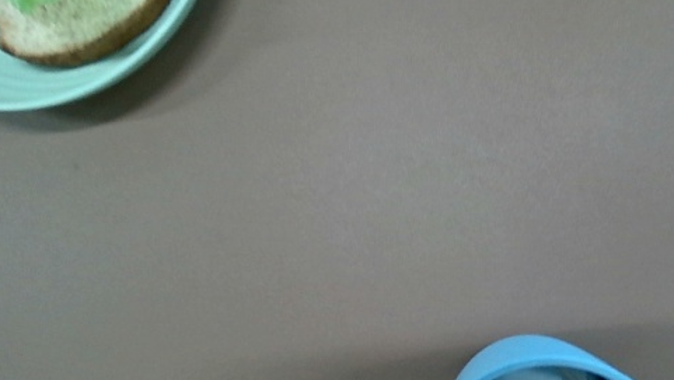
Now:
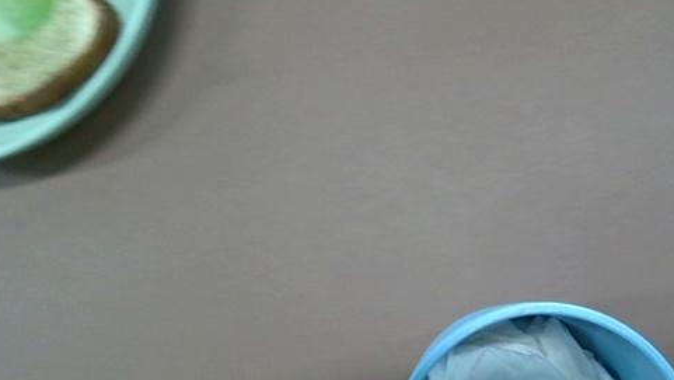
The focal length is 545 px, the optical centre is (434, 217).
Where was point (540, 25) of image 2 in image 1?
[577, 4]
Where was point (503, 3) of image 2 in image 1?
out of view
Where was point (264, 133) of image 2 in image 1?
[310, 93]
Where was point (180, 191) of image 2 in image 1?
[228, 143]
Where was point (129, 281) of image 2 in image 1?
[179, 224]
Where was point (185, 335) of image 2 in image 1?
[230, 277]
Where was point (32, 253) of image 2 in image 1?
[88, 193]
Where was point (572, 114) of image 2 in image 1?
[601, 91]
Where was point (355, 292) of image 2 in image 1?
[389, 246]
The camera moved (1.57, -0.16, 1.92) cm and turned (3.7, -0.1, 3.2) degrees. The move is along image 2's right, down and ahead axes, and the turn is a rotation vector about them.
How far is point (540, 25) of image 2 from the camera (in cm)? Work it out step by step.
In image 1: (577, 4)
Lens distortion: small
Corrected for the turn = (577, 4) rotated by (-3.7, 0.1, -3.2) degrees = (564, 36)
Disparity in x = 564 - 540 = 24 px
Pixels from centre = 564 - 434 = 130 px
Depth = (focal length · move right - pixels from centre · move ahead) / disparity = (545 · 1.57 - 130 · 1.92) / 24 = (855.65 - 249.6) / 24 = 606.05 / 24 = 25.3 cm
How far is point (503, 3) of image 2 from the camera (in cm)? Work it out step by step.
In image 1: out of view, so can't triangulate
Depth by eye ≈ 25.3 cm
